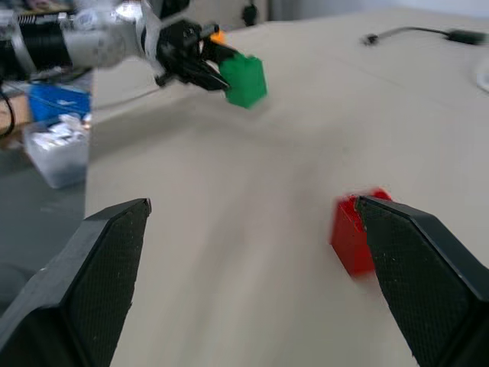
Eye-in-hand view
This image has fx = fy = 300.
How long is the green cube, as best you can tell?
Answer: 6.3 centimeters
